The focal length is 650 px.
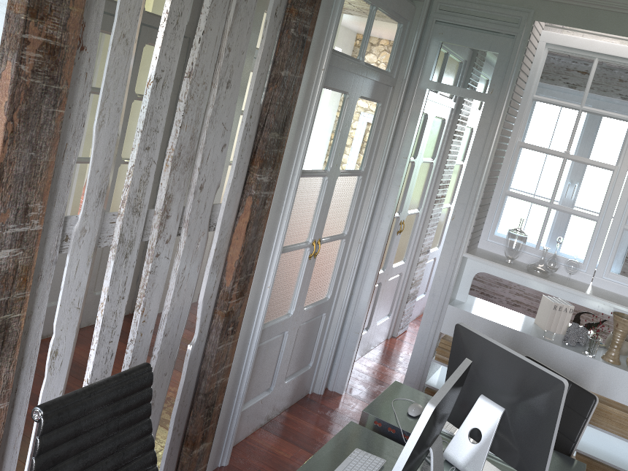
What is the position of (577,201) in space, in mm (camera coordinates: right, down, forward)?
(1664, -212, 4049)

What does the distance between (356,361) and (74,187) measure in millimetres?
2603

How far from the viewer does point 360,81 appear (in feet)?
11.5

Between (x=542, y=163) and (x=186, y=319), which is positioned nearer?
(x=186, y=319)

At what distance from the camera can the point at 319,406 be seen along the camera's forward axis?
4.26 m

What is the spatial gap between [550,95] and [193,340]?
107 inches

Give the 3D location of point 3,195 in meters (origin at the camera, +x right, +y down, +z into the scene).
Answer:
(-0.80, -0.10, 1.66)

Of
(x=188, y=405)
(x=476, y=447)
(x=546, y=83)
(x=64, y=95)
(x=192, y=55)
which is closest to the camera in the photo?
(x=64, y=95)

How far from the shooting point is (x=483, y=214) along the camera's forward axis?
4135 millimetres

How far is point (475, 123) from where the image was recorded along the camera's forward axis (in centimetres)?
624

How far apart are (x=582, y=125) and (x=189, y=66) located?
2758 millimetres

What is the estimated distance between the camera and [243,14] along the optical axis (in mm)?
2374

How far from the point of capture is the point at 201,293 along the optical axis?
9.12 feet

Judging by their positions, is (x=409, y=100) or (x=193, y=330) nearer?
(x=409, y=100)

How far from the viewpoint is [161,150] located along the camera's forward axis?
4587 mm

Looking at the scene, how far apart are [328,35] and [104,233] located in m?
1.41

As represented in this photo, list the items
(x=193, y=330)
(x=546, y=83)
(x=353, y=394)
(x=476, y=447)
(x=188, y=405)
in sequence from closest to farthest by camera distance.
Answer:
1. (x=476, y=447)
2. (x=188, y=405)
3. (x=546, y=83)
4. (x=353, y=394)
5. (x=193, y=330)

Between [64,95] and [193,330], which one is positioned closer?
[64,95]

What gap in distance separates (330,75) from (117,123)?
4.70ft

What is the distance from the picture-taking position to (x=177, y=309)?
2.64m

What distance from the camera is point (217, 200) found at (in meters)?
5.26

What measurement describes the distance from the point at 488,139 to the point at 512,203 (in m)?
0.56

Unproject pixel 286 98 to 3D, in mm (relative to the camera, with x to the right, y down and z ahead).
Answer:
(-119, -592, 2771)
